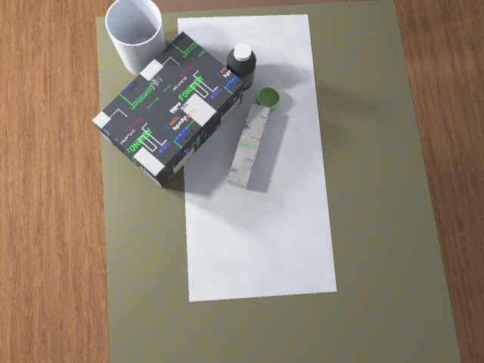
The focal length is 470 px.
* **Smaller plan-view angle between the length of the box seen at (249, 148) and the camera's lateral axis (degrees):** 73
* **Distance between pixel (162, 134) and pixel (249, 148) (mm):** 165
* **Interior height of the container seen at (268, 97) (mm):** 23
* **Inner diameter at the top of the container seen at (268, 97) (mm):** 41
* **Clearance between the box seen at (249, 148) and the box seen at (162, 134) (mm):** 22
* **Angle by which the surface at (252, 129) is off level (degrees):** 0
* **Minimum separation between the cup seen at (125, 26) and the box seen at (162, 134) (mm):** 13
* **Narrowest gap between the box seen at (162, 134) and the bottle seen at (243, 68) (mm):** 9
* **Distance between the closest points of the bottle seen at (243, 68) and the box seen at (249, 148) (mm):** 41
